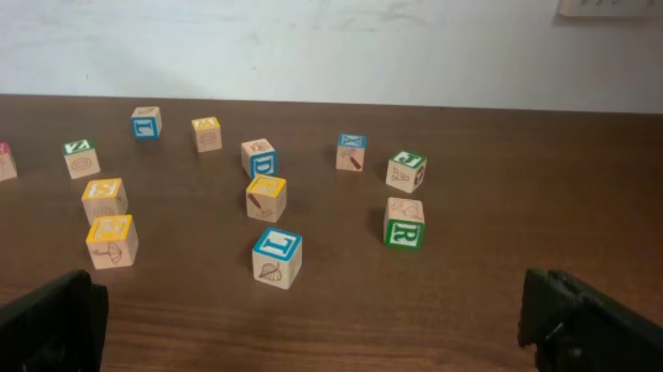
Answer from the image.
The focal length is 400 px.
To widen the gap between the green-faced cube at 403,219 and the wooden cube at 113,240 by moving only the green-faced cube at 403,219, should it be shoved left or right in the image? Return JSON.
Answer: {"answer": "right"}
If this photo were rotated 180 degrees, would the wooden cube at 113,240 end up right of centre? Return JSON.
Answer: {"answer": "yes"}
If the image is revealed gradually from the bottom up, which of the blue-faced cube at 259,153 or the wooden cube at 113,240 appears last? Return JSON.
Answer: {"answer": "the blue-faced cube"}
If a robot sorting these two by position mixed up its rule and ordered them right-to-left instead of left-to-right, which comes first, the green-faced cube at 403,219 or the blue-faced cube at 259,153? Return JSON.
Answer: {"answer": "the green-faced cube"}
